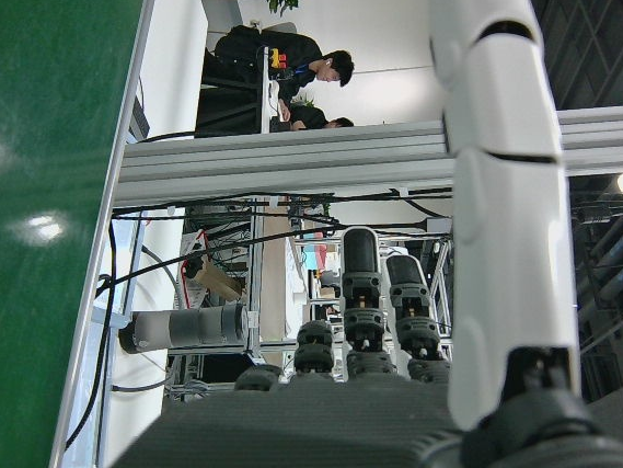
pixel 142,384 distance to camera (millimeters): 1002
pixel 22,84 or pixel 367,466 in front: pixel 367,466
Distance (pixel 540,158, pixel 117,73) (millimeters): 344
pixel 367,466–pixel 281,427 distance (millimeters): 17
real distance pixel 22,84 to pixel 142,384 (millimeters): 863
lens-to-pixel 15,262 distance (millimeters): 231
